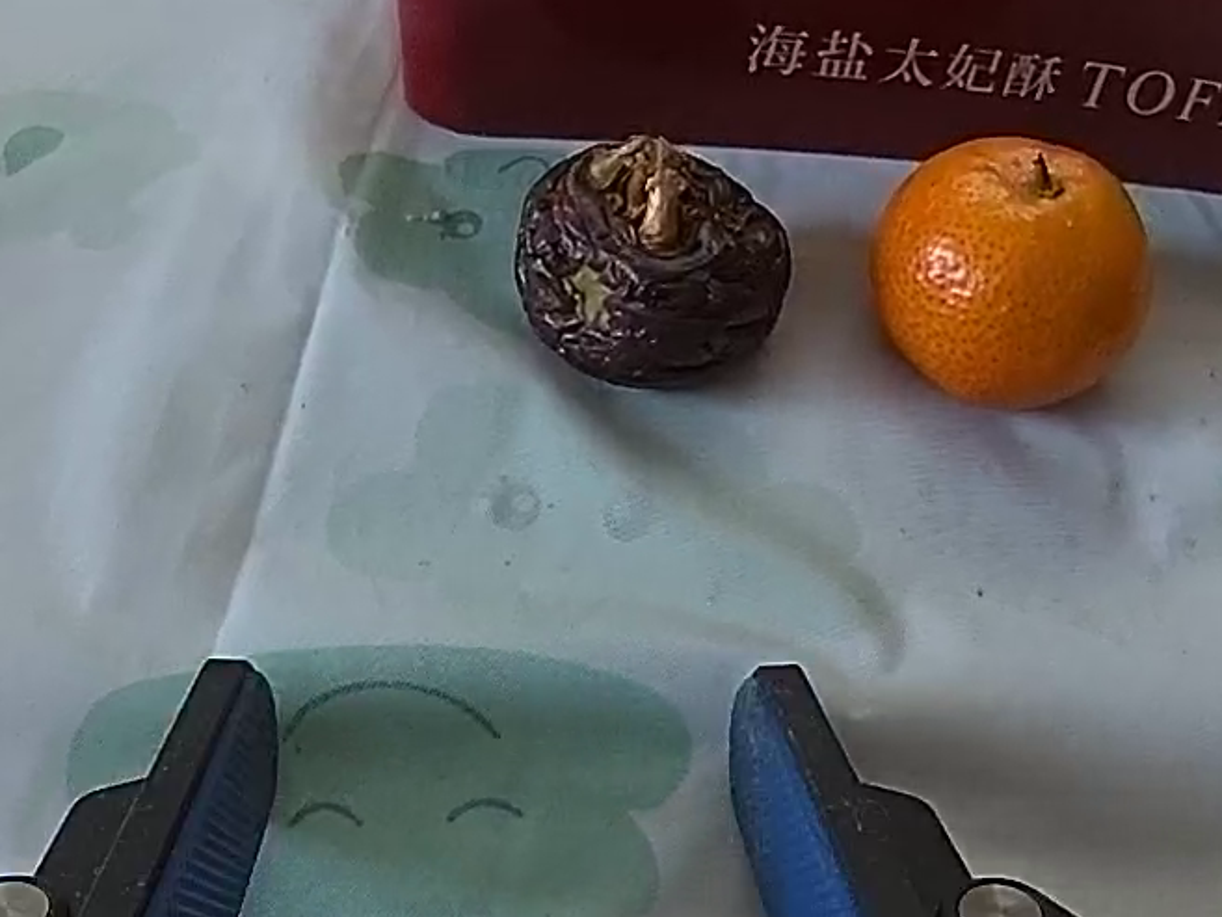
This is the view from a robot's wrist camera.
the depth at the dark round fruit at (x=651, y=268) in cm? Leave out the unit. 14.8
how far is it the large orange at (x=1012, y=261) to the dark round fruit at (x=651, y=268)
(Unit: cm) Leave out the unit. 4.8
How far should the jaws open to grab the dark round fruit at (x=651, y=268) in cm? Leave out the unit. 3.8
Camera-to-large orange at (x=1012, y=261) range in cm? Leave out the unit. 13.9
